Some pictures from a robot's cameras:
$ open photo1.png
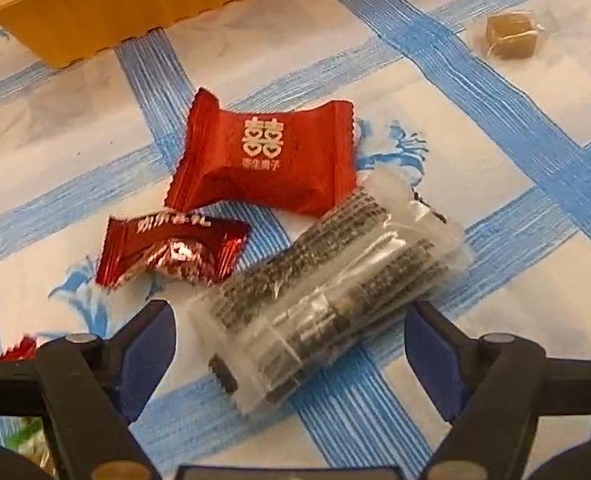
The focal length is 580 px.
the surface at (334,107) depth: 21 cm.
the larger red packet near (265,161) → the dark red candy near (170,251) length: 5 cm.
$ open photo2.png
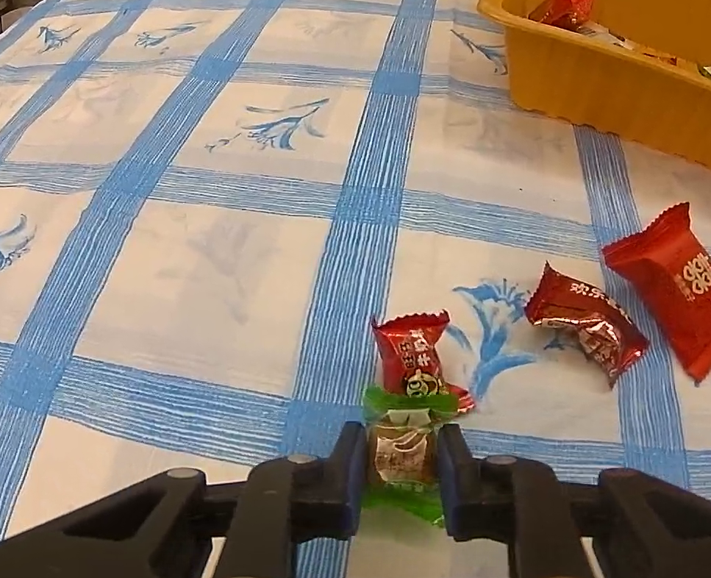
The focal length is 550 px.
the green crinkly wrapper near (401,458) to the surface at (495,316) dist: 9 cm.
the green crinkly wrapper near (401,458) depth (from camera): 14 cm.
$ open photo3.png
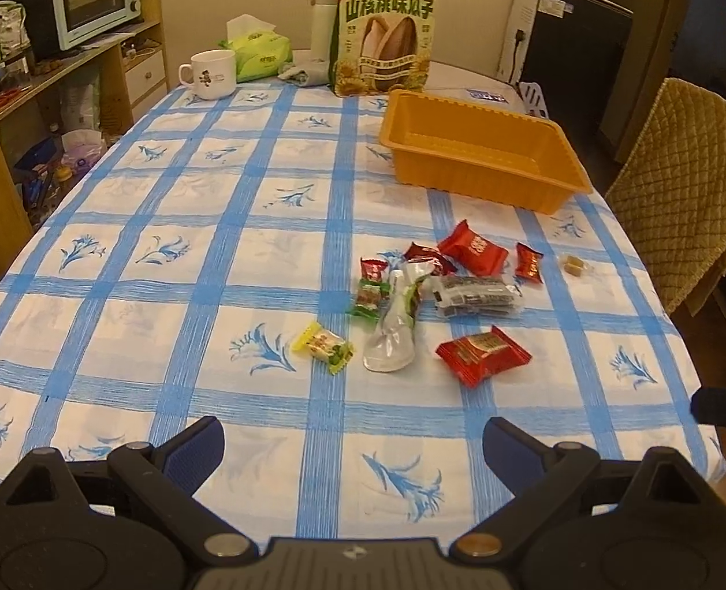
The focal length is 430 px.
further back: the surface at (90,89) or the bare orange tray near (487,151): The surface at (90,89).
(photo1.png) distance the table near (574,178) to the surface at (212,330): 14 cm.
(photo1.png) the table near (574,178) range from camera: 20 cm.
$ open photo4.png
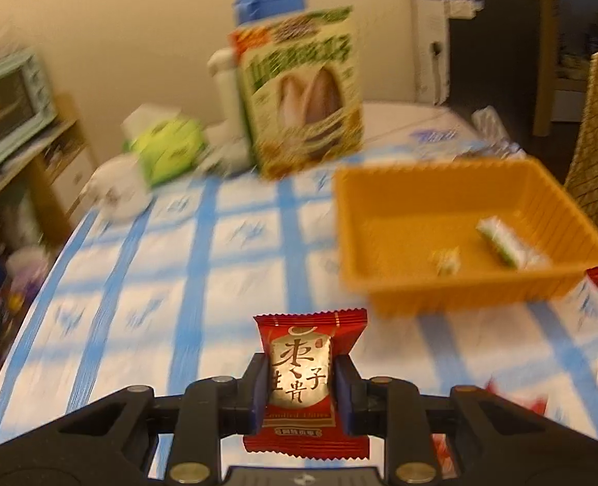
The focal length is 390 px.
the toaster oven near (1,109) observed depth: 91 cm.
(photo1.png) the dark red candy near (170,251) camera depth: 20 cm.
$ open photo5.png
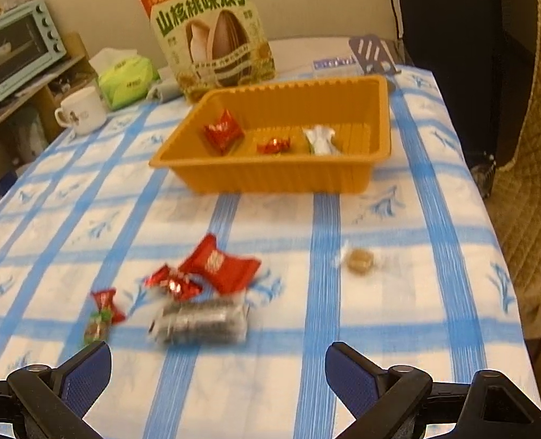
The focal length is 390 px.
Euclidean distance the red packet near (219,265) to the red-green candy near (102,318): 13 cm.
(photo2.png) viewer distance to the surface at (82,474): 16 cm.
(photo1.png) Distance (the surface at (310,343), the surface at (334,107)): 10 cm.
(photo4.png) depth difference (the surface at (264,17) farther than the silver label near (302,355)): 41 cm.
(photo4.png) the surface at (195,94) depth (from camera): 122 cm.
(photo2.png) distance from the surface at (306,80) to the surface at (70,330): 20 cm.
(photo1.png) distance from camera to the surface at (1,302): 21 cm.
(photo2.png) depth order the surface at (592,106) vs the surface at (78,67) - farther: The surface at (78,67).
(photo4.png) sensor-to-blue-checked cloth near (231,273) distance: 44 cm.
